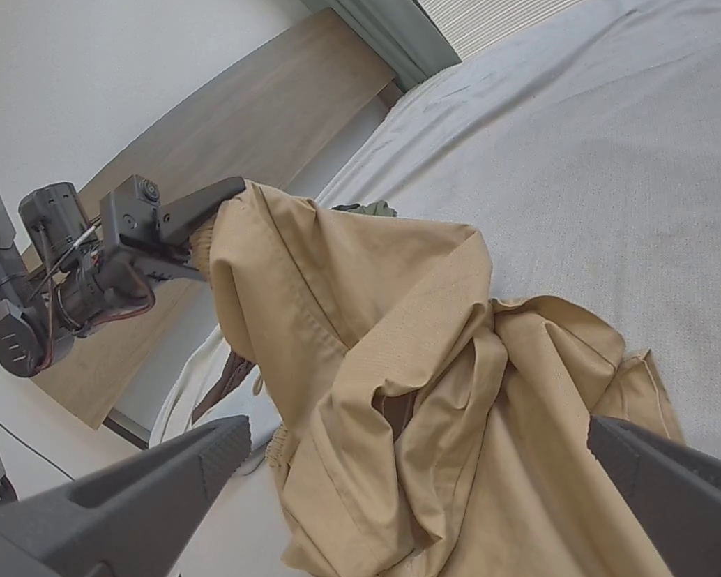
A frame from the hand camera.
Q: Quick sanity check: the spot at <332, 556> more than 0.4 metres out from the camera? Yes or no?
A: no
